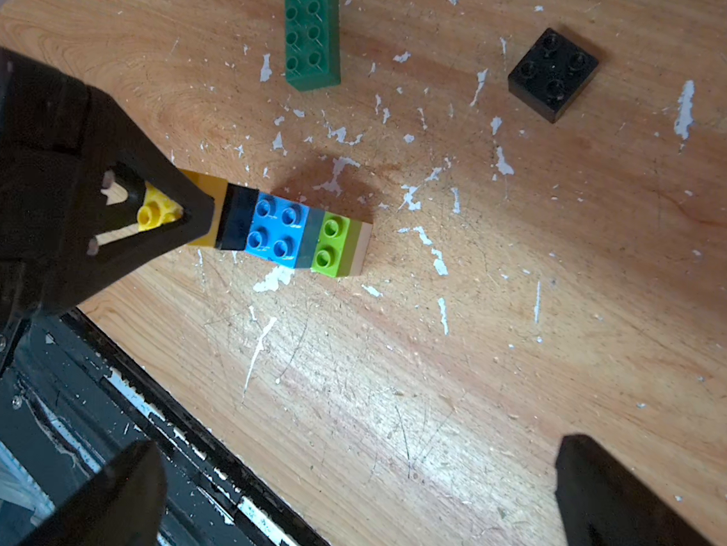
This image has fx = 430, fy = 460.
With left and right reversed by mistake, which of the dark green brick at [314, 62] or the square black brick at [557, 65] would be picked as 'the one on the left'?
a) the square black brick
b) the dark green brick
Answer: a
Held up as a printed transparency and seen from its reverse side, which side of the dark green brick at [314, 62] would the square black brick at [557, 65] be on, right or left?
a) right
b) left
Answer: b
